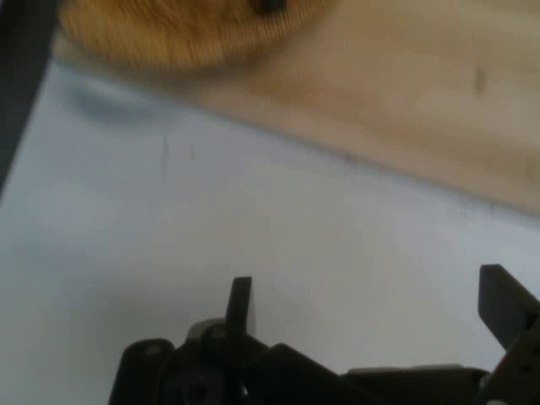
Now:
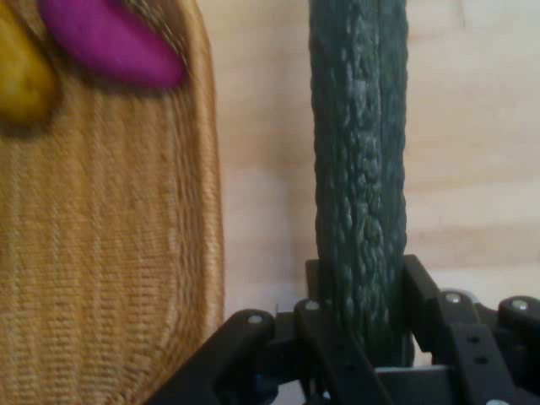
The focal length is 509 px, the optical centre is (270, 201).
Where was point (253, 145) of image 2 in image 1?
out of view
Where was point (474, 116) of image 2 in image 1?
out of view
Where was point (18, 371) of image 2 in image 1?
out of view
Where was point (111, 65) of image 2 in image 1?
out of view
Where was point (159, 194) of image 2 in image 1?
out of view
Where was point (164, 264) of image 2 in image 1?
out of view
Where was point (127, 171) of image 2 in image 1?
out of view
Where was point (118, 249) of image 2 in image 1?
out of view
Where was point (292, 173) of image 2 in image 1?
out of view
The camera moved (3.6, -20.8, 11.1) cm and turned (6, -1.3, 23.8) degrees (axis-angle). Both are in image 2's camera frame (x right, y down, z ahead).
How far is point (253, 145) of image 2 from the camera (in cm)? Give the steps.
Same point in image 1: out of view, so can't triangulate
Depth by eye ≈ 32.0 cm
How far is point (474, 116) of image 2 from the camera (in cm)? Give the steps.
Same point in image 1: out of view, so can't triangulate
Depth by eye ≈ 30.1 cm
